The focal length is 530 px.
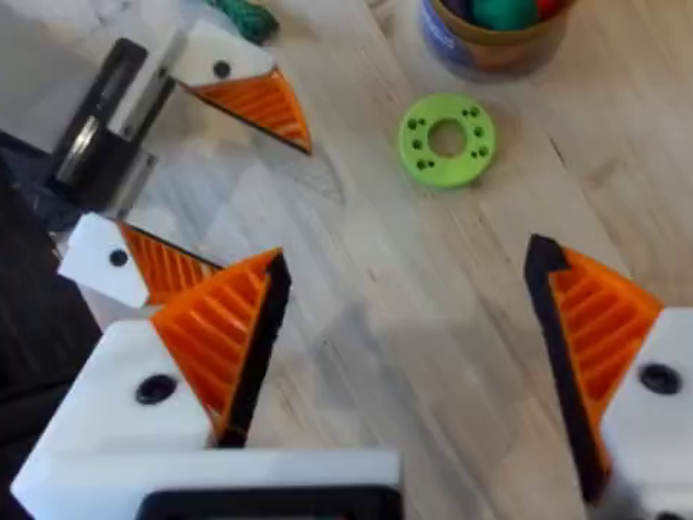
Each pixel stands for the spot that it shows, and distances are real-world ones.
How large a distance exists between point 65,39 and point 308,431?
44.2 cm

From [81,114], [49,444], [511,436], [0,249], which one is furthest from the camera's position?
[0,249]

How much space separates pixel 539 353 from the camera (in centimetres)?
48.1

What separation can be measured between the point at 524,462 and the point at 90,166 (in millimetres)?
421

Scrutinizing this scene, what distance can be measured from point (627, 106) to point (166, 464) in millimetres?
533

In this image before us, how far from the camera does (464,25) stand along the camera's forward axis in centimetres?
39.5

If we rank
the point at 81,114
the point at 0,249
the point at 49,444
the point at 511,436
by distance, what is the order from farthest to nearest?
the point at 0,249 → the point at 511,436 → the point at 81,114 → the point at 49,444

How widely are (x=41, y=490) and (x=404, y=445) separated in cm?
39.6

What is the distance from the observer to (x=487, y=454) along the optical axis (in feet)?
1.560

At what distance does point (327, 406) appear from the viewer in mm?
488

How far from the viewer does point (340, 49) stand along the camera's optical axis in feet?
1.701

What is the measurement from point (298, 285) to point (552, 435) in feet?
0.896

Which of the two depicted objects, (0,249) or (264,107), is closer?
(264,107)

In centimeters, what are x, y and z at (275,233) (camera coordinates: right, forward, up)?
(-6.6, 50.4, 2.5)

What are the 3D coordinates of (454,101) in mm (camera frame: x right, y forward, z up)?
(101, 485, 148)

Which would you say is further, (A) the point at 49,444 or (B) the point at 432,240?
(B) the point at 432,240

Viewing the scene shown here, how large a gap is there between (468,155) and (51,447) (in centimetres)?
42.1

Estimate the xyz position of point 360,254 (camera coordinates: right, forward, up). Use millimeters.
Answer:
(13, 499, 5)

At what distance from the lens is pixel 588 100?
1.652 ft

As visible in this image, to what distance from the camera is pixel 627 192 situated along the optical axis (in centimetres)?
49.3

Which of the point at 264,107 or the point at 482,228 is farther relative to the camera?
the point at 482,228

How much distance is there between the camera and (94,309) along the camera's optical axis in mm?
515

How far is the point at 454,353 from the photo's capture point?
1.594 ft
